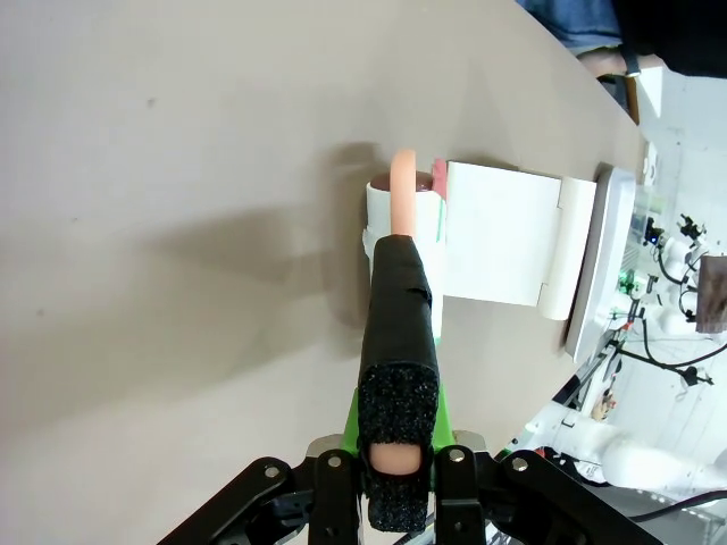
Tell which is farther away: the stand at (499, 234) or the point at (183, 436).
The stand at (499, 234)
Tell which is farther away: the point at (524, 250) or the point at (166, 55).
The point at (524, 250)
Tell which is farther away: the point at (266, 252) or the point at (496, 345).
The point at (496, 345)
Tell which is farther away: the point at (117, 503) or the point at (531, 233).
The point at (531, 233)
